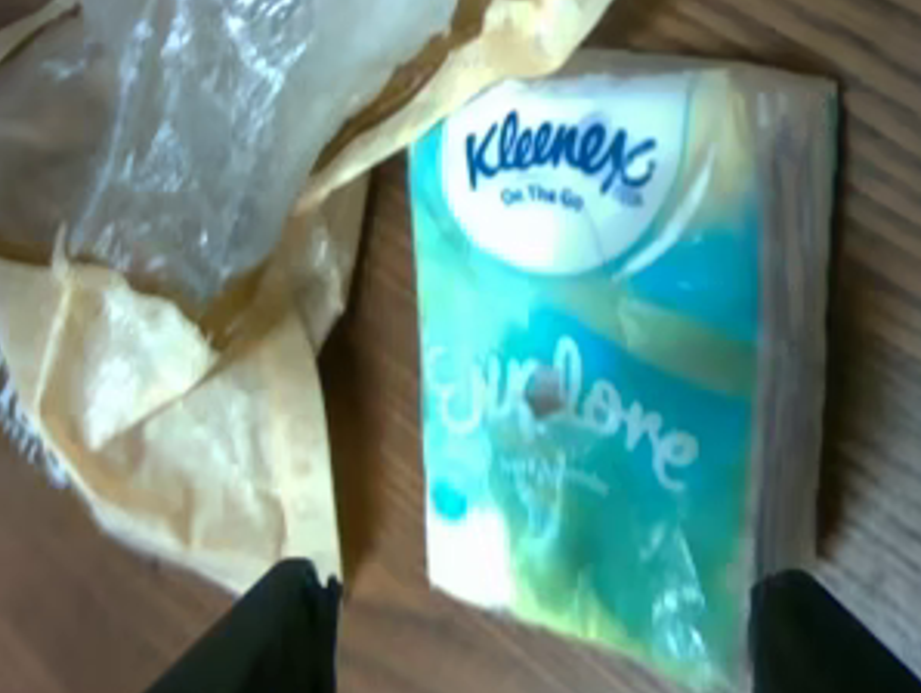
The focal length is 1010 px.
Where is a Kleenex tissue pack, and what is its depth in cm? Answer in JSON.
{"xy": [622, 180], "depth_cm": 11.6}
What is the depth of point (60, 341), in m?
0.152
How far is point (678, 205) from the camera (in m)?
0.113
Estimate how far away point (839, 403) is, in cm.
13.7
